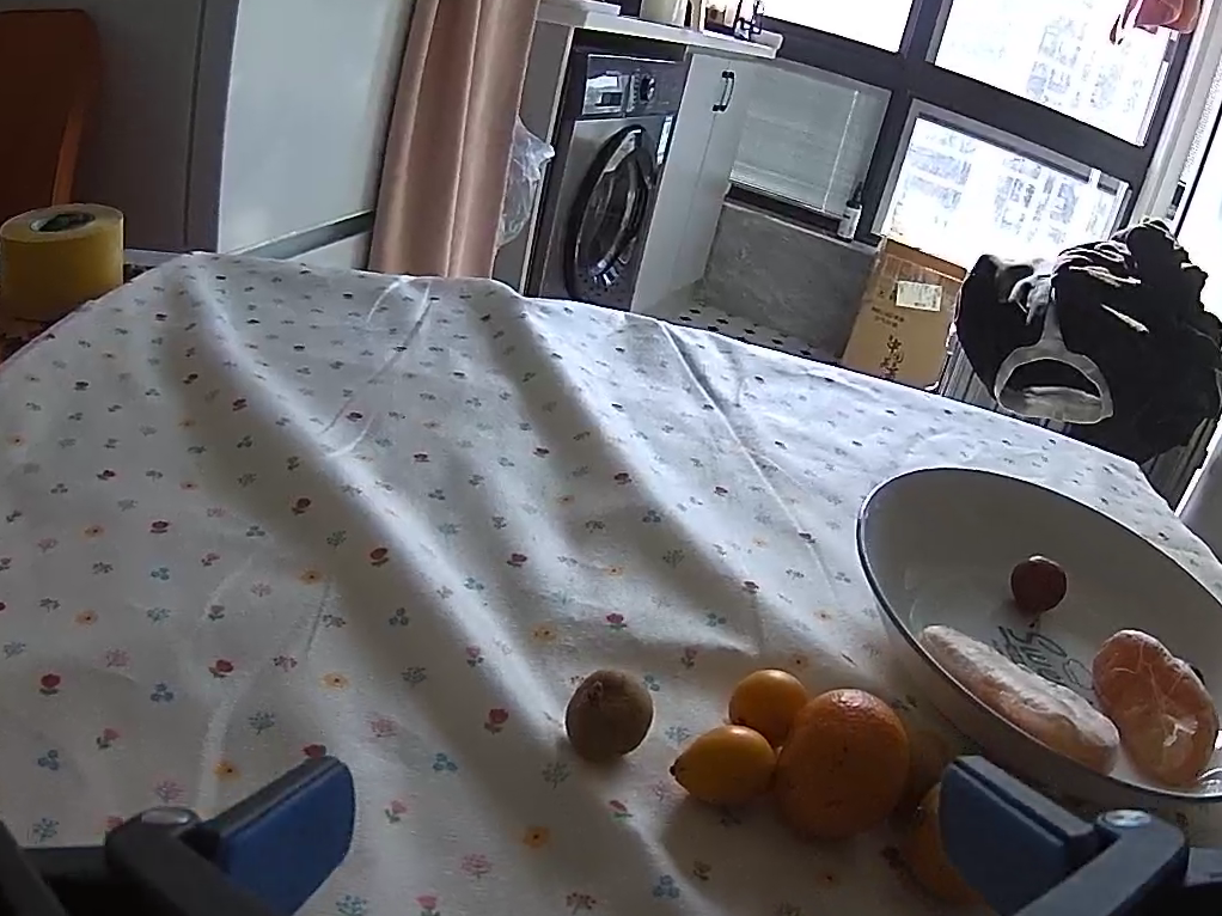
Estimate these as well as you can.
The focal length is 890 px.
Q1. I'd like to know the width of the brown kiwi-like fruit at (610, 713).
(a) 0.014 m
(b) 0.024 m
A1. b

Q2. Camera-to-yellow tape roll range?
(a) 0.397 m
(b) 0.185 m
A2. a

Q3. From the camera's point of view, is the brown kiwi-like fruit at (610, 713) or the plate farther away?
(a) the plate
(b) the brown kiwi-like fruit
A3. a

